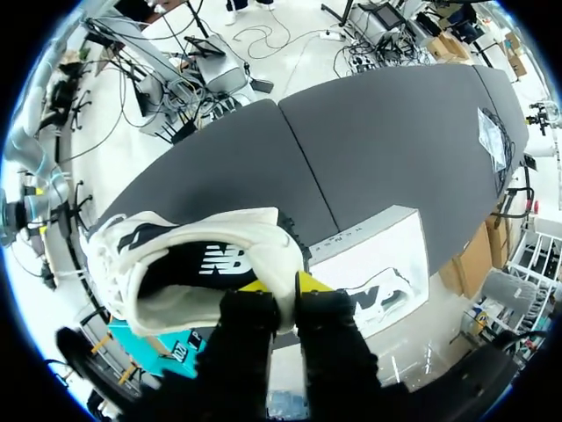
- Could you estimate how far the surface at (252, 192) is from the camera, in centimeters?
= 44.3
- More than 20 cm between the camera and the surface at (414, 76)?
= Yes
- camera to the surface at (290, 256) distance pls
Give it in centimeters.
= 11.0
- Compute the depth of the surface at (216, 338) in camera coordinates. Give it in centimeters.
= 5.7
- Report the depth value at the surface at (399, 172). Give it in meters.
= 0.429
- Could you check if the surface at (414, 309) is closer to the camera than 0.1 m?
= No
